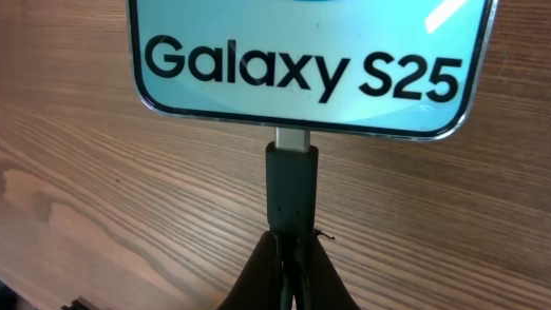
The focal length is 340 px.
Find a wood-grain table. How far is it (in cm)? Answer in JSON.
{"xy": [61, 175], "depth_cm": 43.7}
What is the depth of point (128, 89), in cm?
36.7
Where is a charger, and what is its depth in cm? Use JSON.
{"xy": [292, 186], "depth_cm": 8.3}
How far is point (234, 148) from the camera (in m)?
0.306
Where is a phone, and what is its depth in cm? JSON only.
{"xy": [315, 27], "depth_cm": 6.3}
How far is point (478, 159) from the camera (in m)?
0.218
